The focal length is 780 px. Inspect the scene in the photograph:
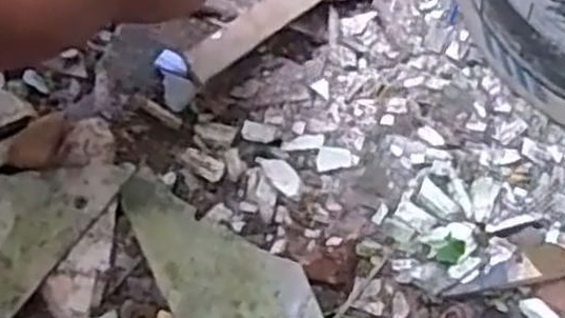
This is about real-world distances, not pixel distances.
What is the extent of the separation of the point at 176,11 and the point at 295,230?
0.642 feet

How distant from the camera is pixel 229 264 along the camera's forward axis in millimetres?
523

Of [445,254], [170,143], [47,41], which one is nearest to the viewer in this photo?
[47,41]

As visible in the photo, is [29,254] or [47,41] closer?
[47,41]

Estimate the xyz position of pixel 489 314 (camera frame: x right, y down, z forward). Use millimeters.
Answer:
(137, 103, 502)

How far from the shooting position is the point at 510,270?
498 millimetres

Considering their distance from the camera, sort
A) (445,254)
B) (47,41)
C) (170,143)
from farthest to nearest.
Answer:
1. (170,143)
2. (445,254)
3. (47,41)

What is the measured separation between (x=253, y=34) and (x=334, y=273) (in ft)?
0.614

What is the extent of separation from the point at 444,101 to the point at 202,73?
0.169 m

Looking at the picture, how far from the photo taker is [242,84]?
1.940 feet

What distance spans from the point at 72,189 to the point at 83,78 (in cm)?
9.0

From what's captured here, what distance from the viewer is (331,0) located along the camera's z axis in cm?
61.4

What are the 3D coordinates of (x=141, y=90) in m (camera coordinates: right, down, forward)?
(-0.094, -0.046, 0.586)

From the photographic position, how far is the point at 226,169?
55.6 centimetres

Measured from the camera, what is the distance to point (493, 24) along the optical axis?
0.484 m

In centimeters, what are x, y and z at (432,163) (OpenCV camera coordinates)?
(10.1, 0.3, 52.5)

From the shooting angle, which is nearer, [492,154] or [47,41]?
[47,41]

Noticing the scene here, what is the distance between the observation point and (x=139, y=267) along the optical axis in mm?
550

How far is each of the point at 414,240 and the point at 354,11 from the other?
0.200 meters

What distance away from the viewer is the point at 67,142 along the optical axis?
0.559 meters

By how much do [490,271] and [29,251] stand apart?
29.9cm

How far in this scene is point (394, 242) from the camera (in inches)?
20.20
